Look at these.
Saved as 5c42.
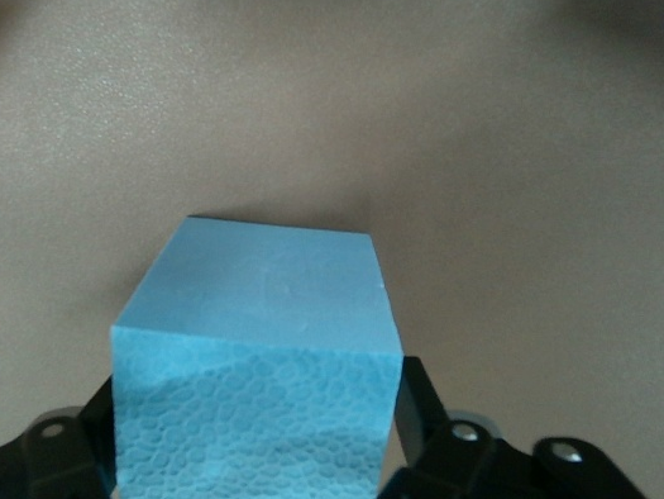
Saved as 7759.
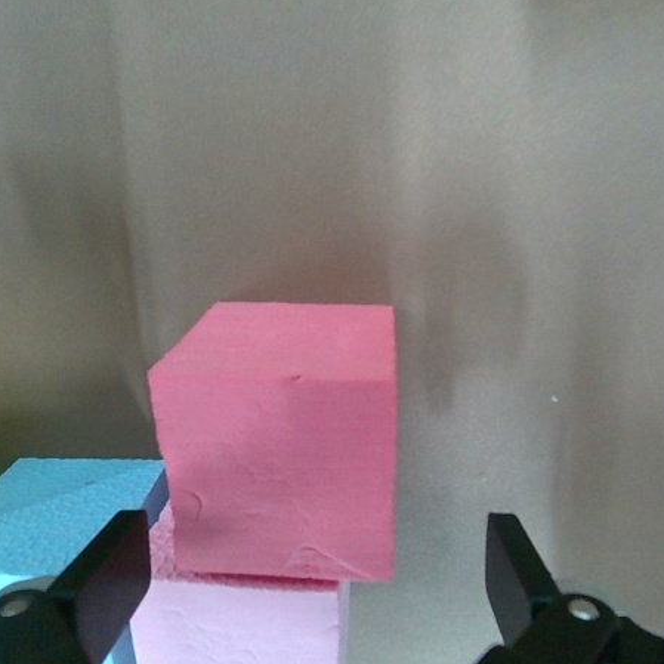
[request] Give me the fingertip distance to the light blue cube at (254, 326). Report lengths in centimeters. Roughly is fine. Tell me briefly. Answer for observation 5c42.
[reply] About 7 centimetres.
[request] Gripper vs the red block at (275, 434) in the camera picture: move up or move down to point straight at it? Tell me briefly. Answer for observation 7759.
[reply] Needs to go up.
